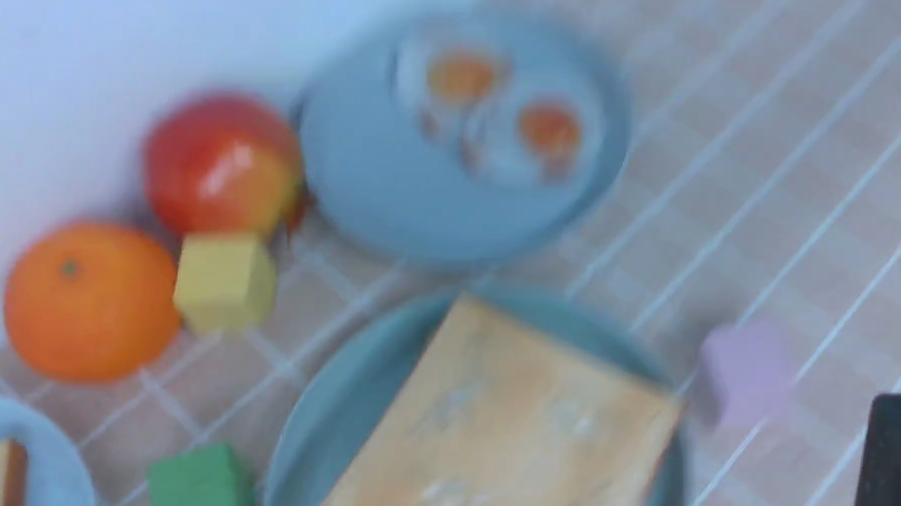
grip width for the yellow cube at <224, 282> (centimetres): 5.1
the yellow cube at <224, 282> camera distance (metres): 0.436
